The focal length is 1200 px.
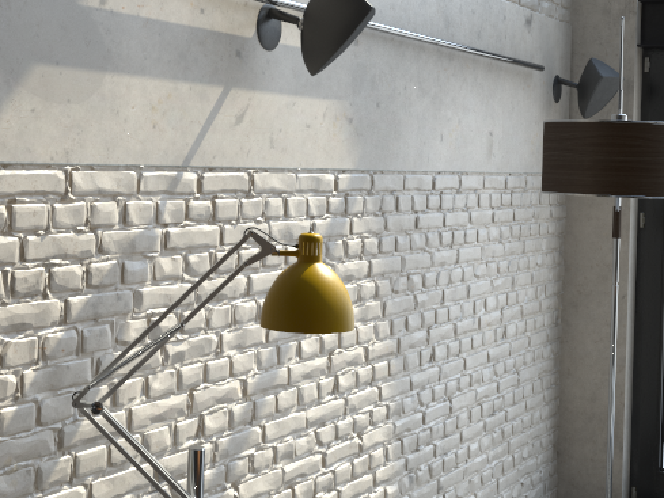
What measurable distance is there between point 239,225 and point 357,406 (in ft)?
3.43

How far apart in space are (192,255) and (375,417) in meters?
1.35

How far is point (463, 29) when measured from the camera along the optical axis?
4956mm

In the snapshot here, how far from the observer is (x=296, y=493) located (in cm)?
397

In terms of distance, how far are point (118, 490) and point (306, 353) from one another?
97cm

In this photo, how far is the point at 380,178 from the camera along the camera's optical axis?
437cm

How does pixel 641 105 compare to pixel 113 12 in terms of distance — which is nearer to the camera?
pixel 113 12

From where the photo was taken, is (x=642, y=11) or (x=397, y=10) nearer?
(x=397, y=10)

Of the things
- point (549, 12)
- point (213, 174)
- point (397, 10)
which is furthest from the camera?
point (549, 12)

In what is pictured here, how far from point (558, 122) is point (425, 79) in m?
0.59

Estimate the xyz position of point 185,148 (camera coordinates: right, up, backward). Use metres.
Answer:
(-0.40, 0.28, -3.29)

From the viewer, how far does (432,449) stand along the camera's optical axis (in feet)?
16.2

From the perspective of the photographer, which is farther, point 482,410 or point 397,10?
point 482,410

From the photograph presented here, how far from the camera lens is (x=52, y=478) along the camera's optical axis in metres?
2.92

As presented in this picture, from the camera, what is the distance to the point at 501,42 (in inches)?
211

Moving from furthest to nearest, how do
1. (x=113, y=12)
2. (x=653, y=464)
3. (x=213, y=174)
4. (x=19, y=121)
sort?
(x=653, y=464) → (x=213, y=174) → (x=113, y=12) → (x=19, y=121)

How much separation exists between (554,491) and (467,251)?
1.85 meters

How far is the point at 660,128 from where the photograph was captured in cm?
421

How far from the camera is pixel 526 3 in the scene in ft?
18.4

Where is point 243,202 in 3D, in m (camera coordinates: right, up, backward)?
(-0.26, 0.14, -3.57)

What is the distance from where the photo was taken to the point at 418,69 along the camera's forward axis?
459 centimetres

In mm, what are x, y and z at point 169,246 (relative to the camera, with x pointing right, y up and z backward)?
(-440, 9, -3259)

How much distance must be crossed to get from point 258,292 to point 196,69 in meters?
0.75
